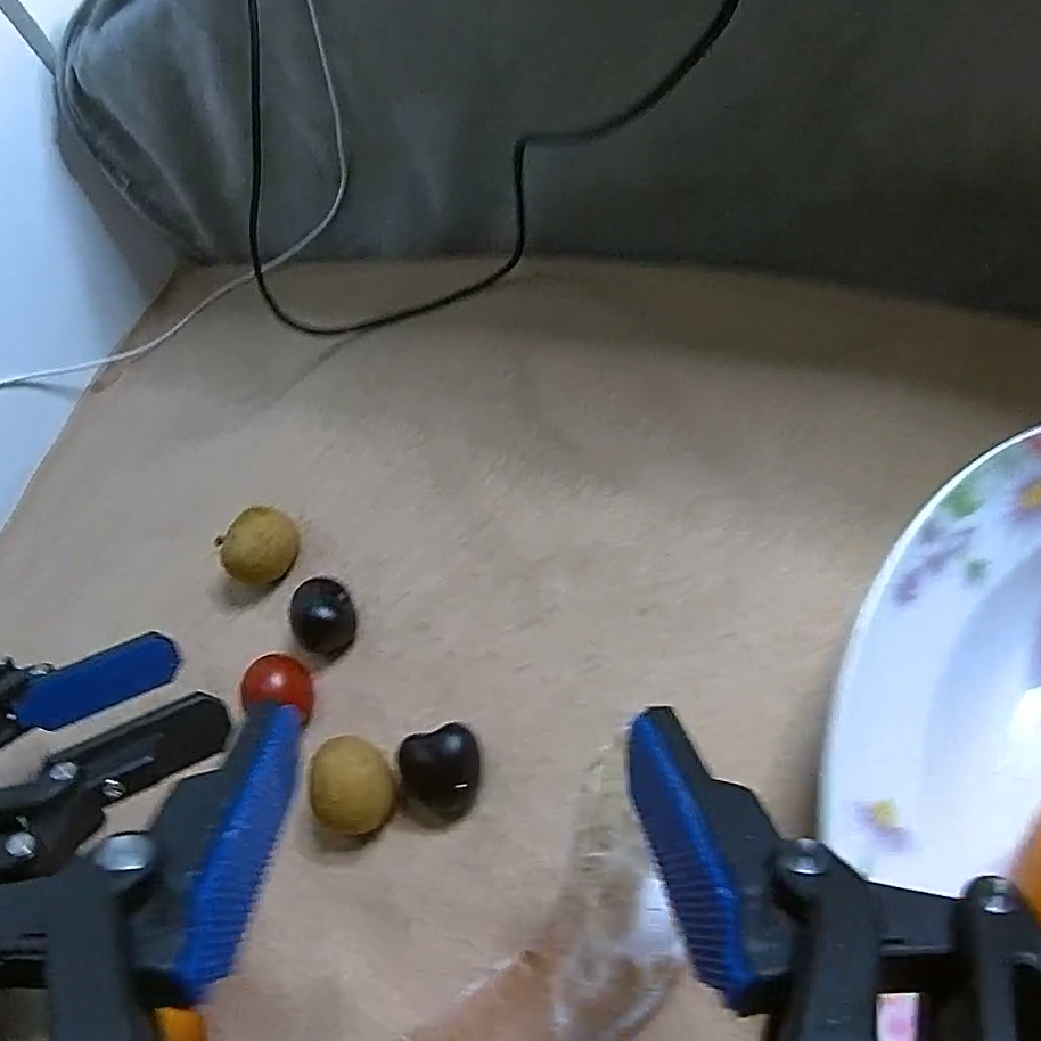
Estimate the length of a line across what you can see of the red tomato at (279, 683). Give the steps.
Actual span ~ 2.3 cm
Edge pixels: (243, 675), (314, 692)
Span in the image = sqrt((314 - 243)**2 + (692 - 675)**2) = 73 px
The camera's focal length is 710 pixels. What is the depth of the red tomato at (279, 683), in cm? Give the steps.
Distance = focal length * actual span / span in the image = 710 * 2.3 / 73 = 22.4 cm
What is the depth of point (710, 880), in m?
0.074
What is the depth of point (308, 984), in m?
0.166
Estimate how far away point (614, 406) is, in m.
0.232
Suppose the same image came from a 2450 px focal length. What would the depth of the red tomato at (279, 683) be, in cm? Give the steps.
Distance = focal length * actual span / span in the image = 2450 * 2.3 / 73 = 77.2 cm
